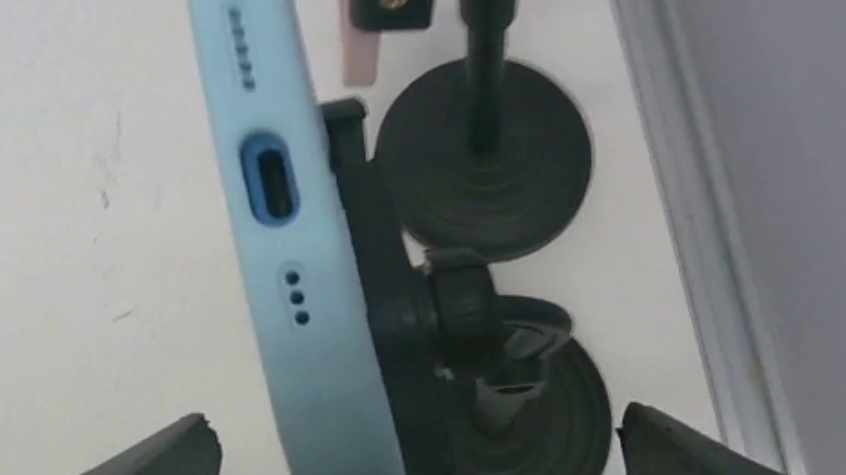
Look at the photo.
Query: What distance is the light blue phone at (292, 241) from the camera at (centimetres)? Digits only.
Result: 12.1
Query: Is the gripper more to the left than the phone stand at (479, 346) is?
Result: yes
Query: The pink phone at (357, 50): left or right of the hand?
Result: left
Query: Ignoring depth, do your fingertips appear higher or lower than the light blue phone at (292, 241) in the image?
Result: lower
